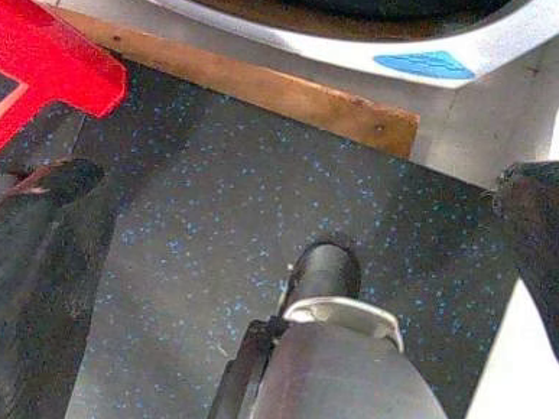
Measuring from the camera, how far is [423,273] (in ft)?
2.035

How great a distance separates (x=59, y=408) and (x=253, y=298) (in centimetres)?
54.7

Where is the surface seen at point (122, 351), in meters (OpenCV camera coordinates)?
(-0.169, 0.153, 0.621)

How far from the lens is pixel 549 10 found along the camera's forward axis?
1.106 ft

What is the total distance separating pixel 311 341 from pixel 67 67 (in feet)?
1.269

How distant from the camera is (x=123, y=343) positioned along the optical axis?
621 mm

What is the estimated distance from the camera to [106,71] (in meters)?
0.568

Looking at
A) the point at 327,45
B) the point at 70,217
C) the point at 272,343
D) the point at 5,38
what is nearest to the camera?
the point at 70,217

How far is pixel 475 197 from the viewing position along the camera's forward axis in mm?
621

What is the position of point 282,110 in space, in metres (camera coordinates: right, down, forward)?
(0.003, -0.115, 0.677)

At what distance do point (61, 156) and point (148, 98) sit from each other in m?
0.117

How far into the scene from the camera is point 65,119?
24.67 inches

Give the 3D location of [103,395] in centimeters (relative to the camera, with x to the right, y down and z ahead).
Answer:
(-18.9, 20.0, 62.3)

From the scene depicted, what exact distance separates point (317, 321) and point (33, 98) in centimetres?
37.7

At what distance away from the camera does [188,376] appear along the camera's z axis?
62.0cm

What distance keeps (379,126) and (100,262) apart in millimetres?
622

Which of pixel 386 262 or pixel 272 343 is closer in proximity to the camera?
pixel 272 343

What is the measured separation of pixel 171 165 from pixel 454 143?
0.385 meters

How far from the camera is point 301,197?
61.7cm

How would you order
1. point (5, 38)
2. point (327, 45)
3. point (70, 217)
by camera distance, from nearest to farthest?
point (70, 217) → point (5, 38) → point (327, 45)

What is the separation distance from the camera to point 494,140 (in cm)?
78.3

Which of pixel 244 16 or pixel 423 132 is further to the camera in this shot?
pixel 423 132

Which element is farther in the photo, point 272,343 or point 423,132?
point 423,132
